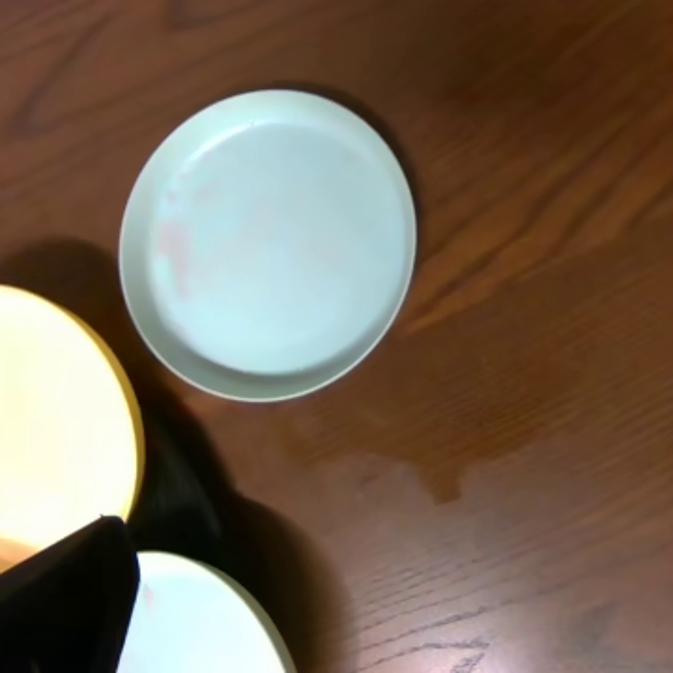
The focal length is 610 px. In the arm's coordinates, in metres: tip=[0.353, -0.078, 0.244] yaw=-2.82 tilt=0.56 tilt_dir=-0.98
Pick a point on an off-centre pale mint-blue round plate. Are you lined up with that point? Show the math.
Off-centre pale mint-blue round plate: pixel (266, 240)
Going straight down, the gripper lands at: (491, 442)
Offset right in the picture: about -0.135 m
Offset up in the picture: about 0.120 m
Picture right, in the arm's axes = (cos(yaw), sin(yaw)) = (cos(-2.82), sin(-2.82)) = (-0.949, -0.316)
Picture up, in the arm's axes = (-sin(yaw), cos(yaw)) = (0.316, -0.949)
Move = offset right * picture right + offset up * picture up = -0.135 * (-0.949, -0.316) + 0.120 * (0.316, -0.949) = (0.166, -0.071) m
New position = tip + move = (0.353, -0.078) + (0.166, -0.071) = (0.519, -0.149) m
Length of the move = sqrt(0.166^2 + (-0.071)^2) = 0.181 m
Lined up (within 0.02 m)? 0.181 >= 0.02, so no
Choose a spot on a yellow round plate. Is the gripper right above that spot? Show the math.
Yellow round plate: pixel (8, 436)
Going straight down, the gripper lands at: (491, 442)
Offset right in the picture: about -0.306 m
Offset up in the picture: about -0.001 m
Picture right, in the arm's axes = (cos(yaw), sin(yaw)) = (cos(-2.82), sin(-2.82)) = (-0.949, -0.316)
Picture up, in the arm's axes = (-sin(yaw), cos(yaw)) = (0.316, -0.949)
Move = offset right * picture right + offset up * picture up = -0.306 * (-0.949, -0.316) + (-0.001) * (0.316, -0.949) = (0.290, 0.098) m
New position = tip + move = (0.353, -0.078) + (0.290, 0.098) = (0.643, 0.020) m
Length of the move = sqrt(0.290^2 + 0.098^2) = 0.306 m
Lined up (within 0.02 m)? 0.306 >= 0.02, so no
